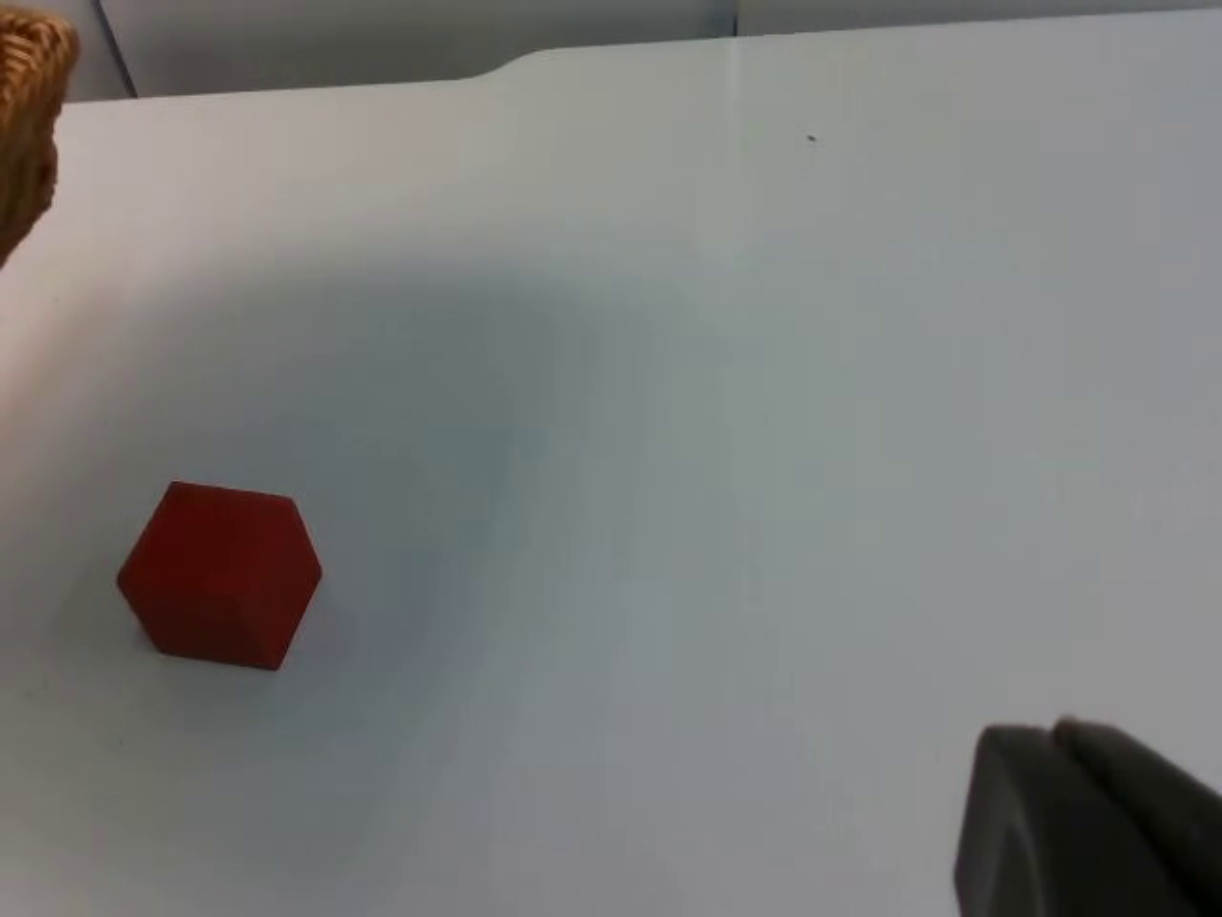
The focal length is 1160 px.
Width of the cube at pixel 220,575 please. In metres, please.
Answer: 0.072 metres
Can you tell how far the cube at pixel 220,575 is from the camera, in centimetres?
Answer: 41.9 centimetres
